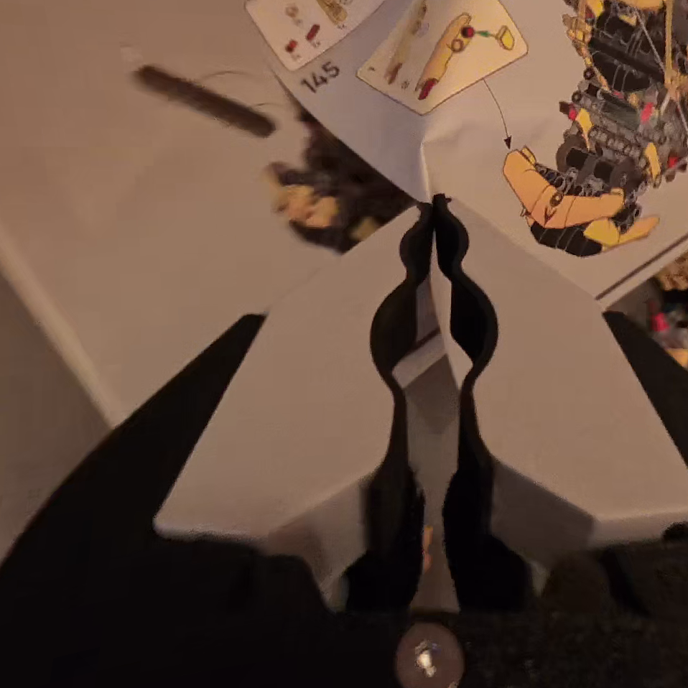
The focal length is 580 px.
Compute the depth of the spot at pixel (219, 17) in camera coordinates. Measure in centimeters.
The spot at pixel (219, 17) lies at roughly 17.3 cm from the camera.
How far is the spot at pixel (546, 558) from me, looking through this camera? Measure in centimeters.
The spot at pixel (546, 558) lies at roughly 7.2 cm from the camera.
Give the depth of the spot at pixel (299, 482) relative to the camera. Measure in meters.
Relative to the camera, the spot at pixel (299, 482) sits at a depth of 0.074 m.
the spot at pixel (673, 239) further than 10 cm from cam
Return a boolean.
True
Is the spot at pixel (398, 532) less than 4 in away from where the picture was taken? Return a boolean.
False
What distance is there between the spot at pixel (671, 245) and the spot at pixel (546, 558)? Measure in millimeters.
The 3D distance between the spot at pixel (671, 245) and the spot at pixel (546, 558) comes to 164 mm.
